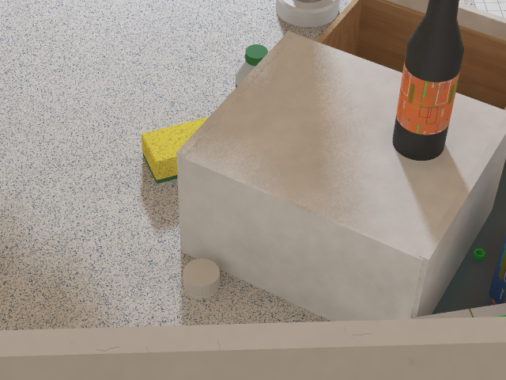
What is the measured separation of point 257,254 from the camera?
122.6cm

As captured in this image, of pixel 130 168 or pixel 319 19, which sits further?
pixel 319 19

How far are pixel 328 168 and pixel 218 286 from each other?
20.9cm

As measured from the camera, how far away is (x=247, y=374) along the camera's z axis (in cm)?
66.9

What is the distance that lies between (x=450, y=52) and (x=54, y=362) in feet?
1.963

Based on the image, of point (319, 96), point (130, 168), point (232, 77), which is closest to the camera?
point (319, 96)

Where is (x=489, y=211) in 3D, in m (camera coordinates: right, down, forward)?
(0.305, 0.028, 1.353)

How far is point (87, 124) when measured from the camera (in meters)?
1.465

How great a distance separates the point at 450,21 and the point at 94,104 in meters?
0.606

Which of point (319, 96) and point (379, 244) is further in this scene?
point (319, 96)

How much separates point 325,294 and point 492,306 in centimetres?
18.8

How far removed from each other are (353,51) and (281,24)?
0.511 feet

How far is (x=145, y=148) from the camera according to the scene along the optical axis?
4.562ft

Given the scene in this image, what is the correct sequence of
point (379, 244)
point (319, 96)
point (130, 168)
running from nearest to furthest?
point (379, 244) < point (319, 96) < point (130, 168)

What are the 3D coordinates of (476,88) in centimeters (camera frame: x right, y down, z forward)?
(31.4, -14.3, 147.6)

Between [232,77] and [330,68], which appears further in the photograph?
[232,77]

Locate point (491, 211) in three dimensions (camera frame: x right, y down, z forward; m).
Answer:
(0.310, 0.028, 1.362)

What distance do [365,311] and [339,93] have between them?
0.878 feet

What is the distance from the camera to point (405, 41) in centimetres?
148.8

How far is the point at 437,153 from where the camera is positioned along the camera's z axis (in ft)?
3.900

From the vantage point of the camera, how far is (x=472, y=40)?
1.429 metres

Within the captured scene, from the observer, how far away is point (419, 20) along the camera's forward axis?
4.770ft

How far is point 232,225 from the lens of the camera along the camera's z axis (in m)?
1.215
